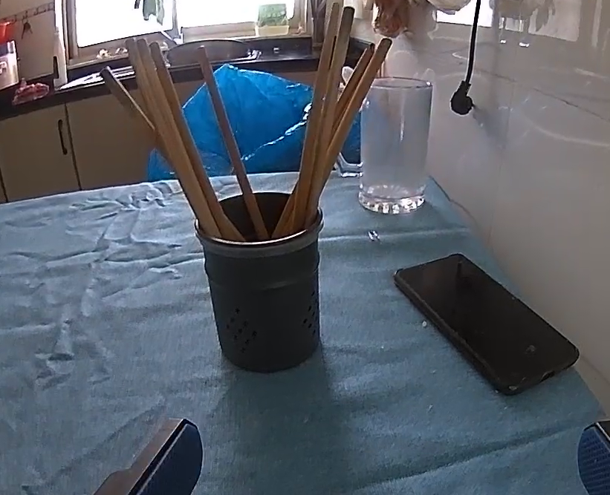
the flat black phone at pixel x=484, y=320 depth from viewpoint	330 millimeters
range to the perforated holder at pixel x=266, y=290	274 millimeters
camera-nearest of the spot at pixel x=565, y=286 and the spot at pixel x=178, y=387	The spot at pixel x=178, y=387
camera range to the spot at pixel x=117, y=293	396 millimeters
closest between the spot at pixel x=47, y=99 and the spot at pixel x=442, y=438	The spot at pixel x=442, y=438
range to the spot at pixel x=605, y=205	393 millimeters
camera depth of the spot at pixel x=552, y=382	275 millimeters
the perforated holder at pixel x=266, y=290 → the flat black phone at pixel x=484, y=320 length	173 millimeters
